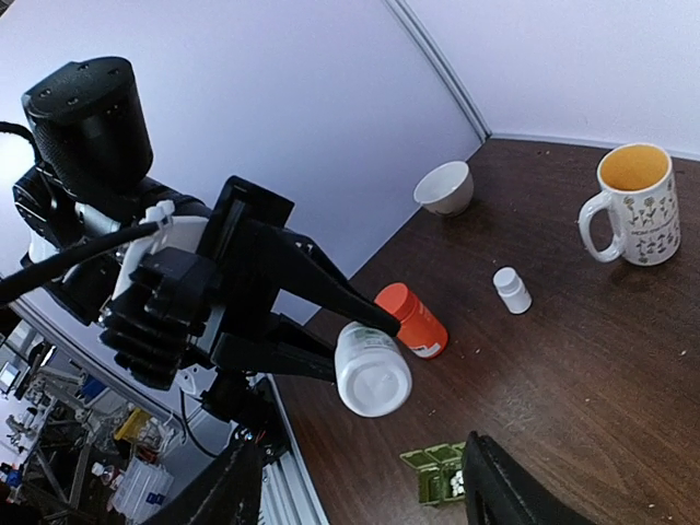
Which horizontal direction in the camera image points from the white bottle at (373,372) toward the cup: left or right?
Right

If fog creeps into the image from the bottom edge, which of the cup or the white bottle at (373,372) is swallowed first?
The white bottle

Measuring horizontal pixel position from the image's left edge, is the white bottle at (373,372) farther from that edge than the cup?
No

